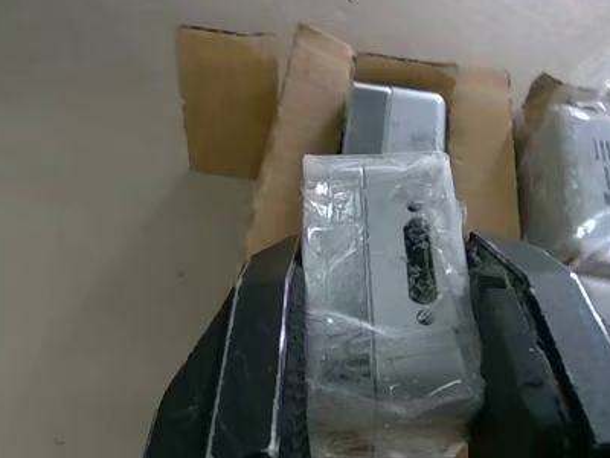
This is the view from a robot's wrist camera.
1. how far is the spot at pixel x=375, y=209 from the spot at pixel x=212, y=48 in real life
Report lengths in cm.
6.8
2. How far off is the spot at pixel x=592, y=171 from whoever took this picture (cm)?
13.1
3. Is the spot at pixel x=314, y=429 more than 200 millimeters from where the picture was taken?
no
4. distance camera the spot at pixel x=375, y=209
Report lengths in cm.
9.4
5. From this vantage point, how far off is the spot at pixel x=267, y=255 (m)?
0.094
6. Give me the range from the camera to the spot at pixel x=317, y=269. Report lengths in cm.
8.9
